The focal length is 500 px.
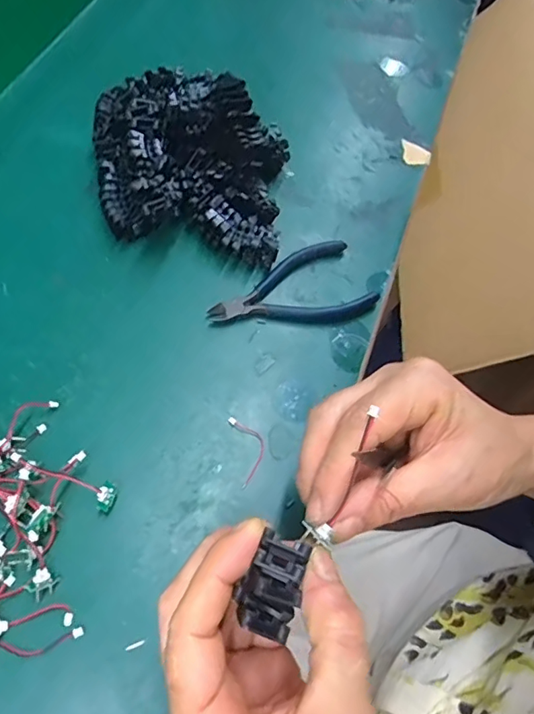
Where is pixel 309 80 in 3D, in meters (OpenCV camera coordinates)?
(0.039, -0.260, 0.487)

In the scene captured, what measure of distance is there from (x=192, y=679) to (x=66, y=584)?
11.3 cm

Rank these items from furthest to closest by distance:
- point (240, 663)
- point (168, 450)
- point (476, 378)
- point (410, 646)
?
point (476, 378) → point (410, 646) → point (168, 450) → point (240, 663)

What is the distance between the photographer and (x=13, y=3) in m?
1.309

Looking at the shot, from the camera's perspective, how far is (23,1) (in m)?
1.309

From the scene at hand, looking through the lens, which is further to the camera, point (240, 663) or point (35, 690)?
point (35, 690)

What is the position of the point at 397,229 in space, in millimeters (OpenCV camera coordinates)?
(103, -101, 409)

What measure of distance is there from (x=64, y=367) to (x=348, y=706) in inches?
9.53

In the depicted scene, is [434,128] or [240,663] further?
[434,128]

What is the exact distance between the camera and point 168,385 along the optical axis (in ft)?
1.048

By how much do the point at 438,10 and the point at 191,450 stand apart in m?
0.587

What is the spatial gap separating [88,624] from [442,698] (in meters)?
0.221

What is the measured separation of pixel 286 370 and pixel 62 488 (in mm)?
155

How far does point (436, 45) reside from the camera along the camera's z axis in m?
0.551

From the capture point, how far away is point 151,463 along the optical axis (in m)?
0.294

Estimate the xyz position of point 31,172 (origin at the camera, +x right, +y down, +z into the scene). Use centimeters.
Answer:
(-18.3, -14.3, 39.0)

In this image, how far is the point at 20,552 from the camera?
25.6cm

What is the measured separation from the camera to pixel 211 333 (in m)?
0.340

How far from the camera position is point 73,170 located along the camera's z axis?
15.57 inches

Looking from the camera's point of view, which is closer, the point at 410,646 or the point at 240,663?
the point at 240,663

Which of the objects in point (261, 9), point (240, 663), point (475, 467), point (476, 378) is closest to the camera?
point (240, 663)

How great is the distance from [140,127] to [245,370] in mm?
189

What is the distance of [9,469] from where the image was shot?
0.270 meters
